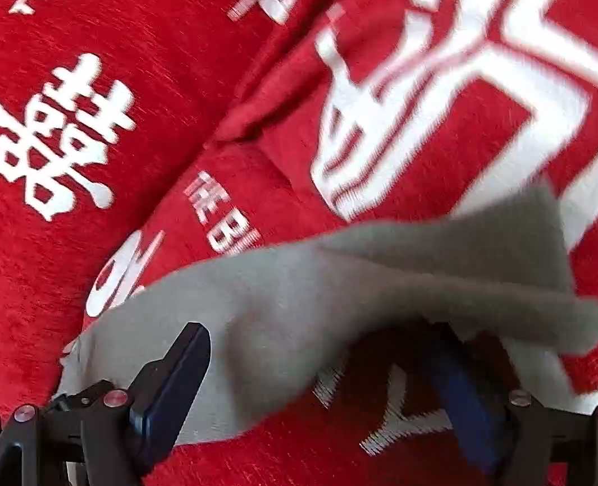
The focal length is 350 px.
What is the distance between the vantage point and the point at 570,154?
0.087 meters

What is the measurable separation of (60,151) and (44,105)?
2.37 inches

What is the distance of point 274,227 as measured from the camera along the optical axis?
8.79 inches

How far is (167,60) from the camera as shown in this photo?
12.22 inches

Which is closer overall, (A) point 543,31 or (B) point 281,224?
(A) point 543,31

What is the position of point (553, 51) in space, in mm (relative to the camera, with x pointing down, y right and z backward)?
(-75, 99, -93)

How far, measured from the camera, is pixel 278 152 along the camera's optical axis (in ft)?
0.914

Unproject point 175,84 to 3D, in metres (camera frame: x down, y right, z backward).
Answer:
(-0.167, -0.133, -0.324)

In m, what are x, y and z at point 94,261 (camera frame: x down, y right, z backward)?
(0.024, -0.265, -0.391)

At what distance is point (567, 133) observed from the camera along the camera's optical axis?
88 mm

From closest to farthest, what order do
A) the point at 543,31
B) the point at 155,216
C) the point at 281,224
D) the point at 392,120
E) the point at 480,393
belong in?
the point at 480,393 → the point at 543,31 → the point at 392,120 → the point at 281,224 → the point at 155,216

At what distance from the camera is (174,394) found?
8.4cm

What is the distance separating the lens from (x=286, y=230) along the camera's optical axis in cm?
21.6

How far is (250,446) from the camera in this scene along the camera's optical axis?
0.139 m

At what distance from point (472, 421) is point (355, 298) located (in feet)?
0.191

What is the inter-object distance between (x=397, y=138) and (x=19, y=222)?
0.432 m

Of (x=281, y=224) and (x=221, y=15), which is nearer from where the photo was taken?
(x=281, y=224)

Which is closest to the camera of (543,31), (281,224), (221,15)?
(543,31)

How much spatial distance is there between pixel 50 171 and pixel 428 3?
15.68 inches

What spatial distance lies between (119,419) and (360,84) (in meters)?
0.206

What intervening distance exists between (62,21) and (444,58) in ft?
1.288

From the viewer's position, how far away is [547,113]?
95mm

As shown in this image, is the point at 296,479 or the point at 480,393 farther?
the point at 296,479
